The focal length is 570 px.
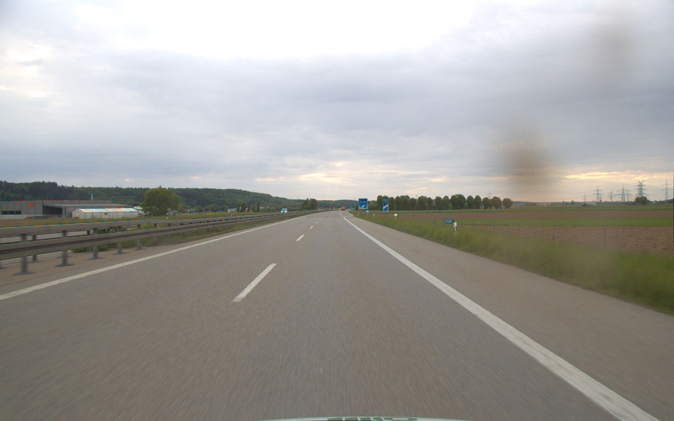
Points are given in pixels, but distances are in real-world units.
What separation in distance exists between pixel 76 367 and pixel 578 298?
8079 mm

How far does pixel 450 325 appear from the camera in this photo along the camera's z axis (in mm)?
7492

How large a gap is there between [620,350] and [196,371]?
14.9 ft

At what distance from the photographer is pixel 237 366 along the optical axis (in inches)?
216

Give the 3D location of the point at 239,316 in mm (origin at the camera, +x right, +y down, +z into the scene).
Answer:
(-1419, 1452, 7846)

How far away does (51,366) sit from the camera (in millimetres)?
5306

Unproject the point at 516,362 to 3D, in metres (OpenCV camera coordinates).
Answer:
(1.76, 1.49, 5.72)

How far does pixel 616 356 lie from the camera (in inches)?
235

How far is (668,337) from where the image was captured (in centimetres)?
699

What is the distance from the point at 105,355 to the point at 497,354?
4.05 meters

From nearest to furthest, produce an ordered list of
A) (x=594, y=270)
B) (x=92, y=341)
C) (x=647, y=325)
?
1. (x=92, y=341)
2. (x=647, y=325)
3. (x=594, y=270)

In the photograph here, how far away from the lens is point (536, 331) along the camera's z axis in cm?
722

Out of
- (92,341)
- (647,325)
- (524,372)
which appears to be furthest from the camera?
(647,325)

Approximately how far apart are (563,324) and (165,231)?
18.6 metres

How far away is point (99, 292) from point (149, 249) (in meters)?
10.3

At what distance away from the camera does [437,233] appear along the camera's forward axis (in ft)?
96.2

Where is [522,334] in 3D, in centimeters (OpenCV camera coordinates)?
(222, 150, 702)

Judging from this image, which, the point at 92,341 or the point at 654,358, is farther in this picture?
the point at 92,341

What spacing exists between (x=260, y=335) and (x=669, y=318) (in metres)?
5.68

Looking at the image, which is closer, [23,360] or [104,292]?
[23,360]

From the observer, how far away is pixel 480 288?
10985 millimetres

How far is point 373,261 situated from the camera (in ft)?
53.7

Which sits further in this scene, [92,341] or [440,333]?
[440,333]
